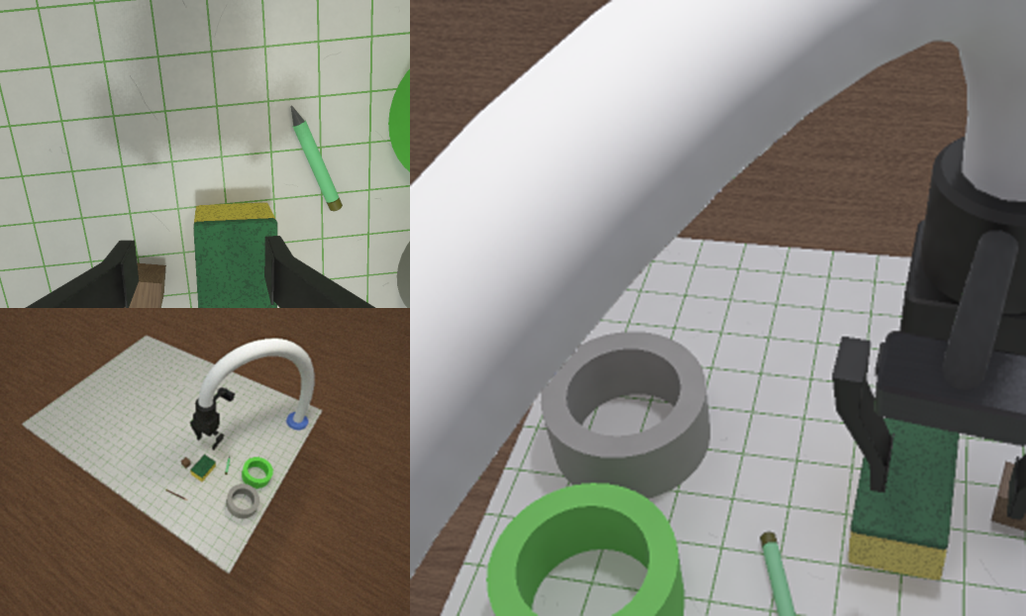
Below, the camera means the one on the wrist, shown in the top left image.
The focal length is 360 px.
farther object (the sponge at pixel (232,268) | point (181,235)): point (181,235)
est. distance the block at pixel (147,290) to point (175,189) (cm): 7.7
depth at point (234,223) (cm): 23.5
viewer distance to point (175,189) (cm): 27.3
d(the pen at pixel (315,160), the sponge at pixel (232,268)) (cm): 9.6
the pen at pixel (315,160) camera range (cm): 25.7
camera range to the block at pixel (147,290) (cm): 25.9
